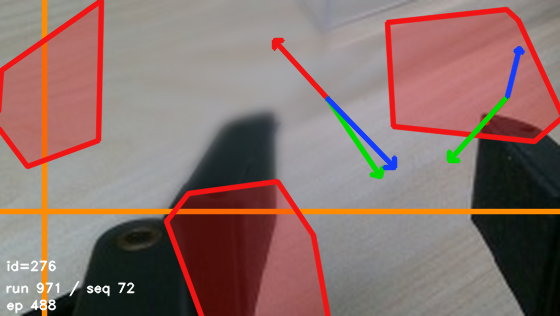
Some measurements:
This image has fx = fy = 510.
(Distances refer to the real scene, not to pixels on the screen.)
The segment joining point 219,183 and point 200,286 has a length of 0.6 inches.
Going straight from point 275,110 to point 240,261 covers 3.6 inches.
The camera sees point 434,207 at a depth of 5.8 inches.
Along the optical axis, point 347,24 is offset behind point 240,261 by 4.1 inches.
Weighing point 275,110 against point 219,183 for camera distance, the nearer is point 219,183.
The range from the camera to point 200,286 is 3.2 inches.
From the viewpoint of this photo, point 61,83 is 6.6 inches away.
